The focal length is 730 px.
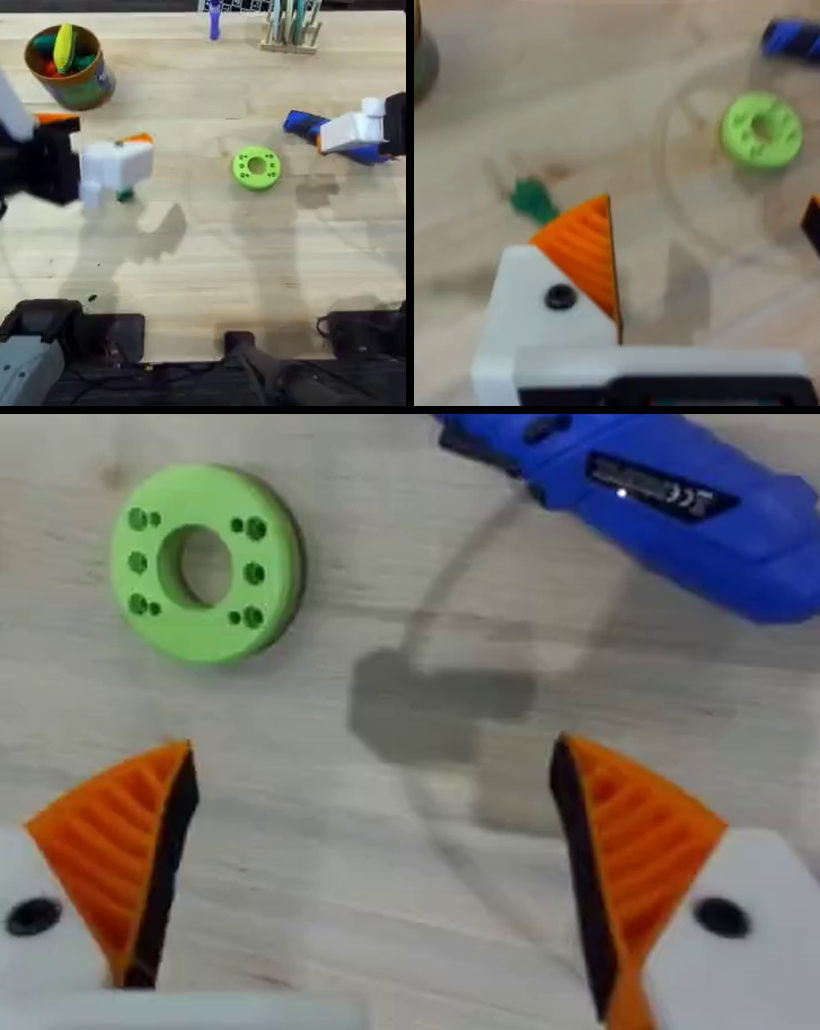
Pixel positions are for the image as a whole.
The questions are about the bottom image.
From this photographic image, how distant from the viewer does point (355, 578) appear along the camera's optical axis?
1.093ft

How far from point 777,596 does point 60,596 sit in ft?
1.07

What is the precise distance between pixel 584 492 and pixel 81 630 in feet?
0.84

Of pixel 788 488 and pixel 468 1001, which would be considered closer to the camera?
pixel 788 488

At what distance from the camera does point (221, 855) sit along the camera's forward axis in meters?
0.38

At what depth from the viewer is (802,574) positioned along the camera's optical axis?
0.26 meters

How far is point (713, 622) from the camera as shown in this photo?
309mm

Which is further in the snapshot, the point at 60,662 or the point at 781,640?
the point at 60,662

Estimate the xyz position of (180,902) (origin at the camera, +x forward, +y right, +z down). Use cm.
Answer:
(39.3, -12.7, 10.0)

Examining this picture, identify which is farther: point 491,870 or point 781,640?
point 491,870

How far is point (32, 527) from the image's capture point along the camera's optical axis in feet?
1.18

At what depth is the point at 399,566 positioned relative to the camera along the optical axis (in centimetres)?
32.8

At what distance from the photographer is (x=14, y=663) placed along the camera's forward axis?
1.244 ft

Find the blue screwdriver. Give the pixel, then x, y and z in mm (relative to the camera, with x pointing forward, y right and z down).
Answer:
(645, 484), at (257, 80, -81)

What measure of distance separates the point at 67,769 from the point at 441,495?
0.25 m

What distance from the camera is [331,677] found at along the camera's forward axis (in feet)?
1.14

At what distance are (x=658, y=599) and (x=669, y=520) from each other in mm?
56

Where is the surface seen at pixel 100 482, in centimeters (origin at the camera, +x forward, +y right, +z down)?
(34.7, -15.1, -11.7)
